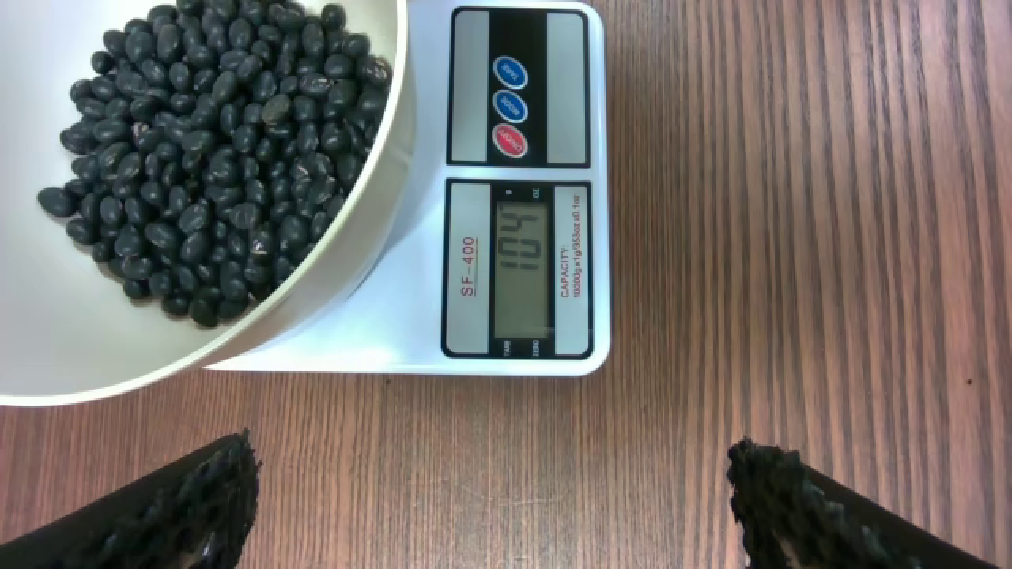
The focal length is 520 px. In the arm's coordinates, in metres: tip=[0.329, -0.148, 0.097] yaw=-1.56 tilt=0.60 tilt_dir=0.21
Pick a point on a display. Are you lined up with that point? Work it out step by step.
Display: pixel (522, 215)
Where the gripper would land, going straight down: (541, 408)
Error right in the image ≈ -0.005 m
Error up in the image ≈ 0.074 m
Image right, in the arm's axes = (cos(yaw), sin(yaw)) = (cos(-1.56), sin(-1.56)) = (0.011, -1.000)
Image up, in the arm's axes = (-sin(yaw), cos(yaw)) = (1.000, 0.011)
Move = error right × image right + error up × image up = -0.005 × (0.011, -1.000) + 0.074 × (1.000, 0.011) = (0.074, 0.006) m
Target = tip + move = (0.329, -0.148) + (0.074, 0.006) = (0.403, -0.142) m
Distance to move = √(0.074² + 0.006²) = 0.074 m
Lined up (within 0.02 m)? 0.074 ≥ 0.02, so no
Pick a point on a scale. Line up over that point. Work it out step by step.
Scale: pixel (479, 301)
Where the gripper would land, going straight down: (541, 408)
Error right in the image ≈ -0.022 m
Error up in the image ≈ 0.041 m
Image right, in the arm's axes = (cos(yaw), sin(yaw)) = (cos(-1.56), sin(-1.56)) = (0.011, -1.000)
Image up, in the arm's axes = (-sin(yaw), cos(yaw)) = (1.000, 0.011)
Move = error right × image right + error up × image up = -0.022 × (0.011, -1.000) + 0.041 × (1.000, 0.011) = (0.041, 0.022) m
Target = tip + move = (0.329, -0.148) + (0.041, 0.022) = (0.370, -0.126) m
Distance to move = √(0.041² + 0.022²) = 0.047 m
Lined up before the move (within 0.02 m)? 0.047 ≥ 0.02, so no
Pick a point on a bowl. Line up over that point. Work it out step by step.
Bowl: pixel (92, 345)
Where the gripper would land, going straight down: (541, 408)
Error right in the image ≈ -0.134 m
Error up in the image ≈ 0.022 m
Image right, in the arm's axes = (cos(yaw), sin(yaw)) = (cos(-1.56), sin(-1.56)) = (0.011, -1.000)
Image up, in the arm's axes = (-sin(yaw), cos(yaw)) = (1.000, 0.011)
Move = error right × image right + error up × image up = -0.134 × (0.011, -1.000) + 0.022 × (1.000, 0.011) = (0.021, 0.134) m
Target = tip + move = (0.329, -0.148) + (0.021, 0.134) = (0.350, -0.014) m
Distance to move = √(0.021² + 0.134²) = 0.136 m
Lined up before the move (within 0.02 m)? 0.136 ≥ 0.02, so no
